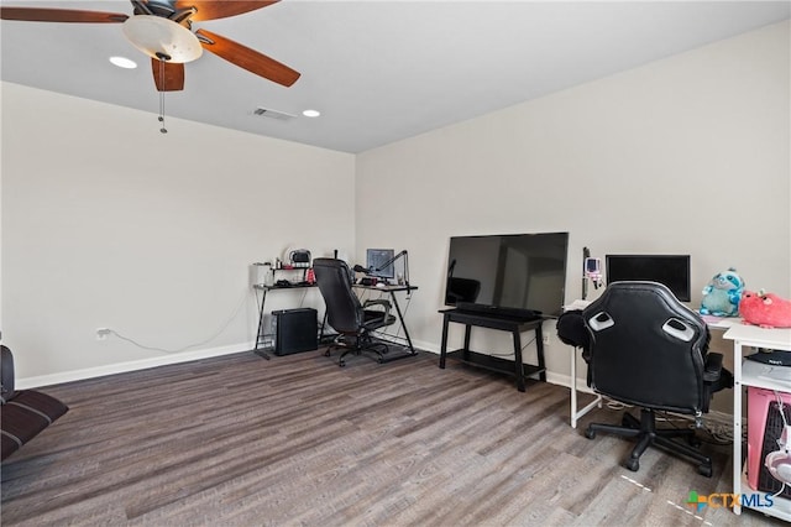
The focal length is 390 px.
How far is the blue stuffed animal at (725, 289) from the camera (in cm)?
239.1
